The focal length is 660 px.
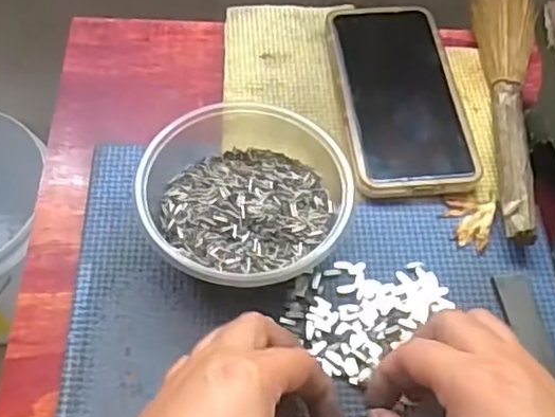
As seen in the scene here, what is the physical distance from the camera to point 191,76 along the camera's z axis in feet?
1.560

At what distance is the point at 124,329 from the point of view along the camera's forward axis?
353mm

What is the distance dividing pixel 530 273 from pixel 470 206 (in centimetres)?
5.3

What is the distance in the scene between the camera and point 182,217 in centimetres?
36.7

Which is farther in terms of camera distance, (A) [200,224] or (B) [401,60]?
(B) [401,60]

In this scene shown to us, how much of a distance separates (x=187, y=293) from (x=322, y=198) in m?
0.093

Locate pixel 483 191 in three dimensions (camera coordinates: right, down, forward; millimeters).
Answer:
(128, -10, 416)

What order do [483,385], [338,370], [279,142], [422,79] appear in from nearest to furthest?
[483,385], [338,370], [279,142], [422,79]

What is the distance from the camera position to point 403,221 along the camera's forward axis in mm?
402

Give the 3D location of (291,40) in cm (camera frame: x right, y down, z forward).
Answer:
(1.0, -11.9, 48.2)

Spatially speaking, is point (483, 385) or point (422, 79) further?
point (422, 79)

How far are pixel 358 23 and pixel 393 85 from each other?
61 mm

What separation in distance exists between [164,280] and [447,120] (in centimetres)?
20.9

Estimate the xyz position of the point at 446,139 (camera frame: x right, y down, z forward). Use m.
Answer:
(0.107, -0.043, 0.425)

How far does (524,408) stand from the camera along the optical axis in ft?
0.835

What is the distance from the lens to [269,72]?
0.465 meters

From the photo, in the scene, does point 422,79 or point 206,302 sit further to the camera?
point 422,79

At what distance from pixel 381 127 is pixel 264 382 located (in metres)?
0.218

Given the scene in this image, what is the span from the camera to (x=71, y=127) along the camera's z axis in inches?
17.20

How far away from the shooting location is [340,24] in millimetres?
478

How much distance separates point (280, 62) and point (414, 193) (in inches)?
5.47

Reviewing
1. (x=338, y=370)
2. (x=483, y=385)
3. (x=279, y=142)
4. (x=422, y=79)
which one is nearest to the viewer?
(x=483, y=385)

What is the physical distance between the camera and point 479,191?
0.416 m
